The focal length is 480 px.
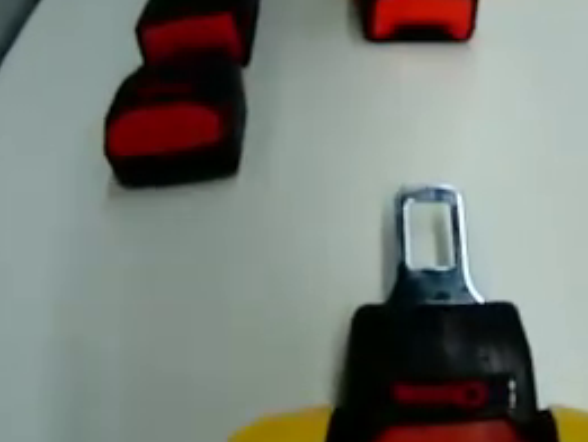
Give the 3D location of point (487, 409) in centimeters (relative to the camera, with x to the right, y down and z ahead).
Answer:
(4.4, 4.6, 10.1)

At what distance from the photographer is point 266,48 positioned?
0.697ft

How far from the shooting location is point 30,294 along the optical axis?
17.0cm

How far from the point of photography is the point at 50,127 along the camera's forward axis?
0.21m

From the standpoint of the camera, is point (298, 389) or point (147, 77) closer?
point (298, 389)

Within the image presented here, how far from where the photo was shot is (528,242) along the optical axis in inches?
5.88

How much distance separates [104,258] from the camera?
0.17m

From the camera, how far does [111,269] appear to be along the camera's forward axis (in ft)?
0.56

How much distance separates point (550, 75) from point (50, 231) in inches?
8.99

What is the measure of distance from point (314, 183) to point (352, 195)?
1.5cm

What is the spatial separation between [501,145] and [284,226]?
0.290 feet

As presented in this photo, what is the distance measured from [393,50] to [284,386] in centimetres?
14.9

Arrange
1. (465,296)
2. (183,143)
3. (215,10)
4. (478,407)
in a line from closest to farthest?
(478,407) → (465,296) → (183,143) → (215,10)

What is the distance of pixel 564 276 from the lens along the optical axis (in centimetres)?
14.2

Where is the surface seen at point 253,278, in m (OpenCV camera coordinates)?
(-0.014, 0.019, 0.160)

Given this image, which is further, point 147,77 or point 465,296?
point 147,77

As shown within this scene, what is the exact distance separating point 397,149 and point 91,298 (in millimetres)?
129

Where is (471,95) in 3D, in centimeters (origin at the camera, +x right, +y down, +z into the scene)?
(7.3, -5.3, 18.3)

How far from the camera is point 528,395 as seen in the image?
103 millimetres

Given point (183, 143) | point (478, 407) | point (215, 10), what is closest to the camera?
point (478, 407)

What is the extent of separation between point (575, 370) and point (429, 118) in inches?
4.36

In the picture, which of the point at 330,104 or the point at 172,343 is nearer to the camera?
the point at 172,343

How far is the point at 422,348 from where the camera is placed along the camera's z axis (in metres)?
0.11
